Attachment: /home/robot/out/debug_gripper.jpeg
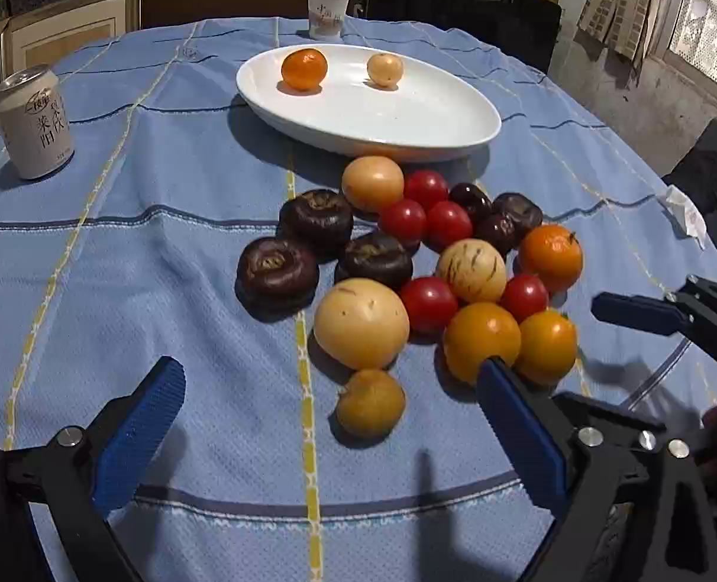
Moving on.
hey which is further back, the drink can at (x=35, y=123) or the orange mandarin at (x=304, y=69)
orange mandarin
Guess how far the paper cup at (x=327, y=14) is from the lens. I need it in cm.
45.8
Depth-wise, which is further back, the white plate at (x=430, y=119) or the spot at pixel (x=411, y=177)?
white plate at (x=430, y=119)
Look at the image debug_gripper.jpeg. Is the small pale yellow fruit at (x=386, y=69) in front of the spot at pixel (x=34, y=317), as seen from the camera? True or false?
False.
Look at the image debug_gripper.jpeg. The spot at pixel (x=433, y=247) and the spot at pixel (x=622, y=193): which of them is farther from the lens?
spot at pixel (x=622, y=193)
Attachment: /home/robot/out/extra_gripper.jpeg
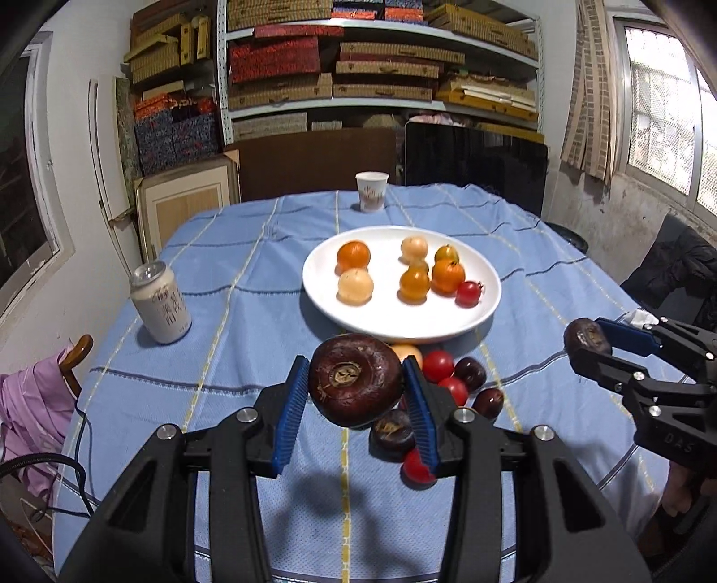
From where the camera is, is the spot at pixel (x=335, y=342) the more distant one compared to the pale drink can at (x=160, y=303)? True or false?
False.
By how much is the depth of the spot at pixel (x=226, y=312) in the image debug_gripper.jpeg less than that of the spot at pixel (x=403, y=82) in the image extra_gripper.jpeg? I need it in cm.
95.1
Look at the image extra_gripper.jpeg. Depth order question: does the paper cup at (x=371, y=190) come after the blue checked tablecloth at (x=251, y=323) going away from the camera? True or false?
True.
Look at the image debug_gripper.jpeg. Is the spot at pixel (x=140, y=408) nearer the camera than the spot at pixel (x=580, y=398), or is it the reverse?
spot at pixel (x=140, y=408)
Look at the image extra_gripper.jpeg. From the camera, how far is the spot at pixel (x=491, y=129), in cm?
123.6
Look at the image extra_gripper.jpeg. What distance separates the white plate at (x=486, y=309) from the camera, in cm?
28.8
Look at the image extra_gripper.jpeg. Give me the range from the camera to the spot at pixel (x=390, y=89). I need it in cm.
112.2
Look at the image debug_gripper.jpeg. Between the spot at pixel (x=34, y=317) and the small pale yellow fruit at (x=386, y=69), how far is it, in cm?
38.8
